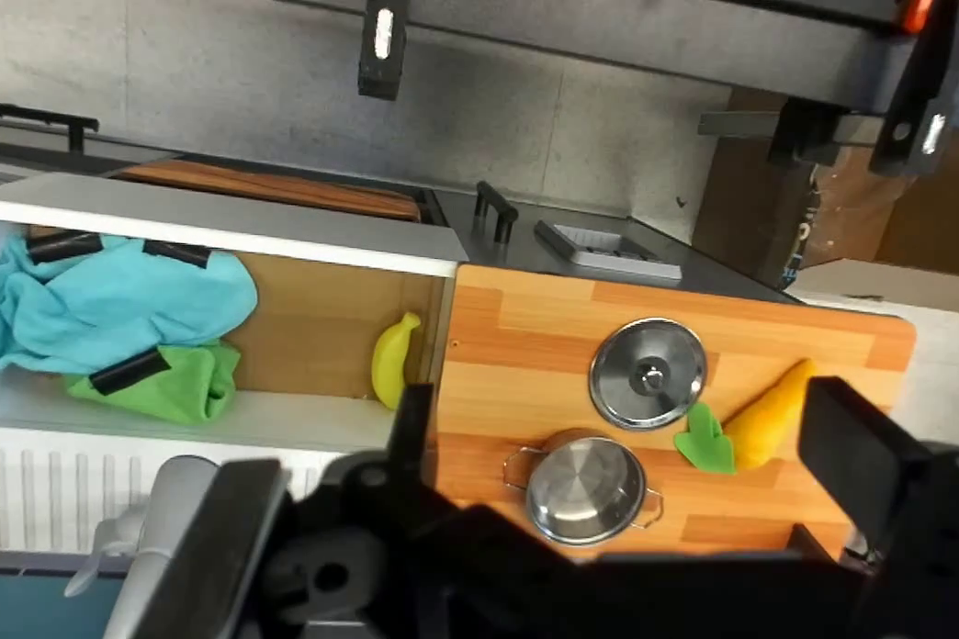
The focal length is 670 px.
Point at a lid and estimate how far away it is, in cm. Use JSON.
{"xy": [648, 370], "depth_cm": 53.5}
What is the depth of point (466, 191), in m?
1.056
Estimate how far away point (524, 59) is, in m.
1.008
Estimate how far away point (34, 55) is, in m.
0.904
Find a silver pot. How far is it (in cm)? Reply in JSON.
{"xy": [587, 489], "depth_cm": 55.8}
